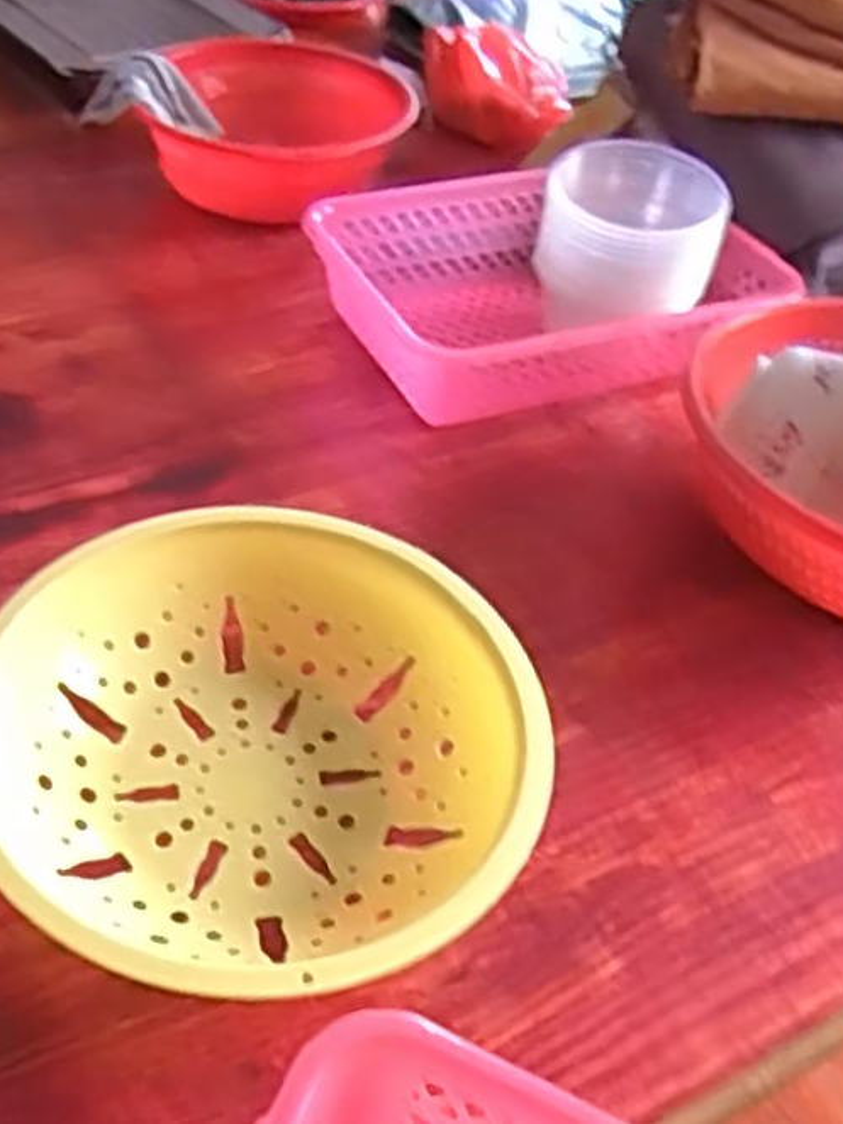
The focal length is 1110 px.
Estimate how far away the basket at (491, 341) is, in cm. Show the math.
Edge pixels: (345, 323), (773, 250)
Real size ≈ 31.5 cm
Apparent size = √((773 - 345)² + (323 - 250)²) = 434 px
Distance = focal length × real size / apparent size = 1110 × 31.5 / 434 = 80.6 cm
